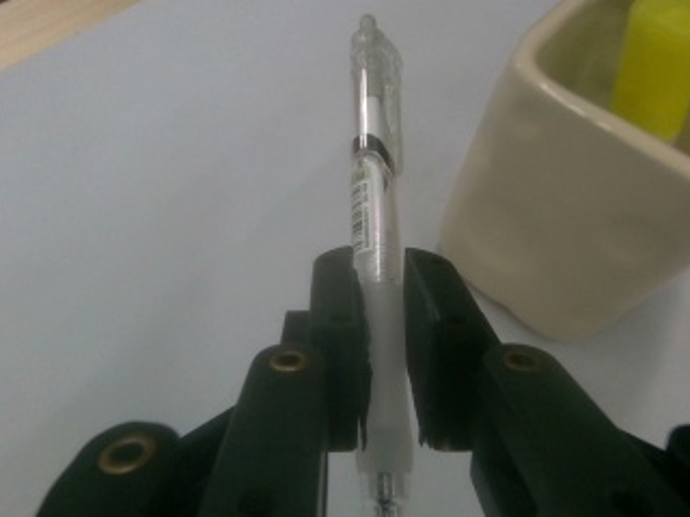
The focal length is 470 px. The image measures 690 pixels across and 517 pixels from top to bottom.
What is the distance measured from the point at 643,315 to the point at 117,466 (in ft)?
0.767

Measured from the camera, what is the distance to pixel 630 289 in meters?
0.157

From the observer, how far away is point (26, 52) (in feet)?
1.025

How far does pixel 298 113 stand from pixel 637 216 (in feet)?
0.624

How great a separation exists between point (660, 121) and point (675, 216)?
0.045 m

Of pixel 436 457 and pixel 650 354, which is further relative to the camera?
pixel 650 354

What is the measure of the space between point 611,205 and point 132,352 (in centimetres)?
18.1

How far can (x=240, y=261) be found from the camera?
216 millimetres

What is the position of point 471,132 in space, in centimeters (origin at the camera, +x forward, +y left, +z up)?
(27.3, -7.3, 7.3)

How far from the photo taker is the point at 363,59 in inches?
4.71

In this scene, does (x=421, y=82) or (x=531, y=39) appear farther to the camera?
(x=421, y=82)

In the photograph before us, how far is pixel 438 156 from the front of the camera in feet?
0.857

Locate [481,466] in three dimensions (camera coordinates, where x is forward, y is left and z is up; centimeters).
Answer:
(7.3, -2.1, -3.2)

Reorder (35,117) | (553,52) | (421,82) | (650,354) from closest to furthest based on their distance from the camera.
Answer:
(553,52)
(650,354)
(35,117)
(421,82)

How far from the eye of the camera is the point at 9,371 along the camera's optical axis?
182 millimetres

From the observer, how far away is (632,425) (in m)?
0.192

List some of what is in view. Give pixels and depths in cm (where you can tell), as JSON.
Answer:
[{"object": "yellow highlighter", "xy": [665, 57], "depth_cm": 14.0}, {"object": "clear plastic pen", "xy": [374, 182]}, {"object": "cream square pen holder", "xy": [591, 205], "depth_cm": 14.1}]

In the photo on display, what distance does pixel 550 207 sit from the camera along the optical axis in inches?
5.98
